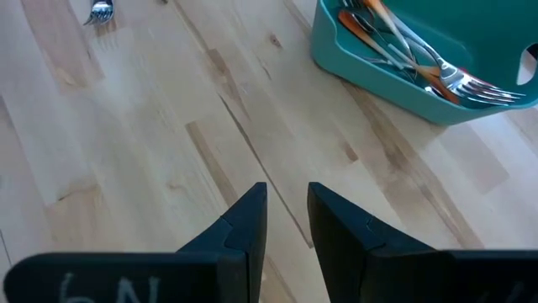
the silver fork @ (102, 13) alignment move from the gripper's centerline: Left: 0.18 meters, then up: 0.09 meters.
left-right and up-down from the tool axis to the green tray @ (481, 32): Right: 0.22 meters, then up: 0.07 meters.
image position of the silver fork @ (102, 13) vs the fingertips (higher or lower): Higher.
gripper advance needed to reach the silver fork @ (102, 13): 0.22 meters.
